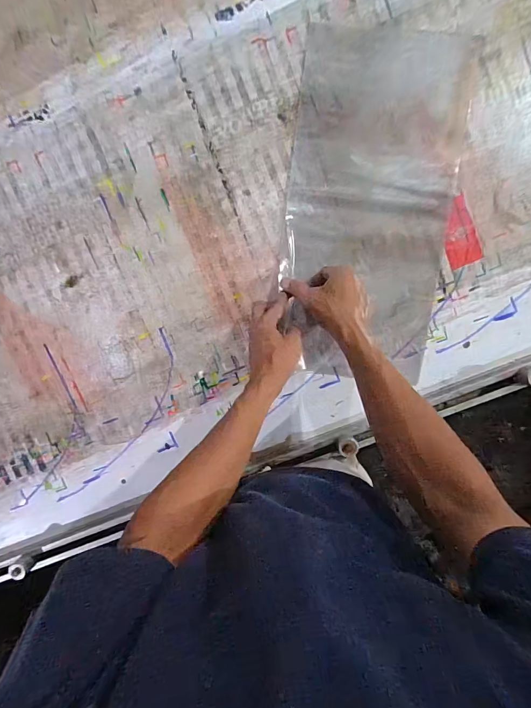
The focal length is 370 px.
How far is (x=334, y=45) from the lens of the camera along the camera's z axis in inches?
22.81

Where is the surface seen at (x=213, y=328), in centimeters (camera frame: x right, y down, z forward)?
(-8.6, -3.7, 60.8)

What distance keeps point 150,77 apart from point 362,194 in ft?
1.166

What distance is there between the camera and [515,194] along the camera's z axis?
1.937 feet

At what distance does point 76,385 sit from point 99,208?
0.286 m

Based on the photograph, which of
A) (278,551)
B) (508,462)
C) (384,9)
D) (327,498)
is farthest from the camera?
(508,462)

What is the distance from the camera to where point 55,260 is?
60.4cm

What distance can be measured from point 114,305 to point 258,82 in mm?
395

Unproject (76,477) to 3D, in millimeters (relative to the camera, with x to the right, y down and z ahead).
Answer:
(-332, 220, 623)

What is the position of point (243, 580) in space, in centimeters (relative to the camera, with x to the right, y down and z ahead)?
(-2.0, 20.2, 31.0)

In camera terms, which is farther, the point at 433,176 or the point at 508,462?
the point at 508,462

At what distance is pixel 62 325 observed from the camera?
0.610 m

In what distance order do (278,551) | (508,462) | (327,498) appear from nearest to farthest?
(278,551) → (327,498) → (508,462)

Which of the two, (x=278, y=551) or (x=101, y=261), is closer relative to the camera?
(x=278, y=551)

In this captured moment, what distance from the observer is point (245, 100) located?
585 millimetres

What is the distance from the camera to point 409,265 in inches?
23.49

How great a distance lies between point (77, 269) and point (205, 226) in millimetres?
218

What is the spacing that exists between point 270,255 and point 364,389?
263mm

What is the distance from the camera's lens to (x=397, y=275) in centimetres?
59.9

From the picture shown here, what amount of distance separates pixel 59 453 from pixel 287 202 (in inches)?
21.98

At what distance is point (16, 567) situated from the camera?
580mm

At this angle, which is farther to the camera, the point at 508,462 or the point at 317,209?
the point at 508,462

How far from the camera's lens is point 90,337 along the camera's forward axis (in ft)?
2.001
